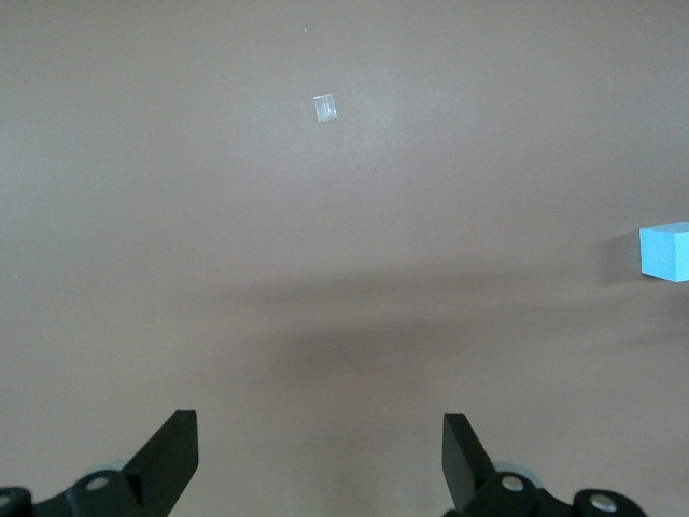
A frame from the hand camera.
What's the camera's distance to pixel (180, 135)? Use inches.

about 20.7 in

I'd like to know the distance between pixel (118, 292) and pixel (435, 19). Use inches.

about 21.2 in

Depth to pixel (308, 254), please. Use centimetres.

about 55.5 cm

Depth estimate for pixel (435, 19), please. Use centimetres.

about 49.5 cm

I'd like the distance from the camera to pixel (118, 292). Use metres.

about 0.570 m

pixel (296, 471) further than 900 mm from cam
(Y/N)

N

